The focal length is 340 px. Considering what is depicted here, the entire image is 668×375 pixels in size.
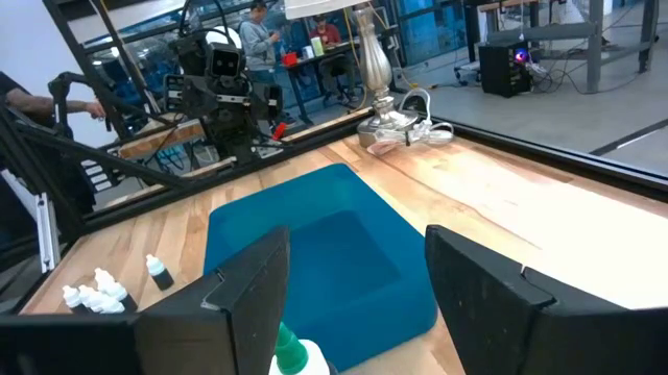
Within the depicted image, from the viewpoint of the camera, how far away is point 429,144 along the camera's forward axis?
59.7 cm

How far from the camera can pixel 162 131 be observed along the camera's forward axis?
1660 mm

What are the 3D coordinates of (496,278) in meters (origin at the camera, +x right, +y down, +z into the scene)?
(0.034, 0.019, 0.070)

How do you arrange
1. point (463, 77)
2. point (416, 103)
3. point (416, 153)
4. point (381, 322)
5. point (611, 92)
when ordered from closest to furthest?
point (381, 322)
point (416, 153)
point (416, 103)
point (611, 92)
point (463, 77)

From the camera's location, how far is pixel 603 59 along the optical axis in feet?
9.670

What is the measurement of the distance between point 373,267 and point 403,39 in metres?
4.853

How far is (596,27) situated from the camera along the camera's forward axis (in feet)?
8.518

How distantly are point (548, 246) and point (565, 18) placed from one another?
3553 mm

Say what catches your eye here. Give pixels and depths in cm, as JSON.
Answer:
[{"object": "tray", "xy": [312, 250], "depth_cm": 40.7}]

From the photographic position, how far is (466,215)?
0.386m

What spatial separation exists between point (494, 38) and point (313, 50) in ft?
7.127

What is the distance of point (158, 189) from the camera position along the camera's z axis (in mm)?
753

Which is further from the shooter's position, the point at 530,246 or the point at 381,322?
the point at 530,246

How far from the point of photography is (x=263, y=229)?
1.503 ft

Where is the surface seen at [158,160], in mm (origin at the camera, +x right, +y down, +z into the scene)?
(-850, -128, 1654)

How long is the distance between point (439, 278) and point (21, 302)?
64.9cm

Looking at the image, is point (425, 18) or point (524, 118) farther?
point (425, 18)

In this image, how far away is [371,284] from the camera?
32.5 cm
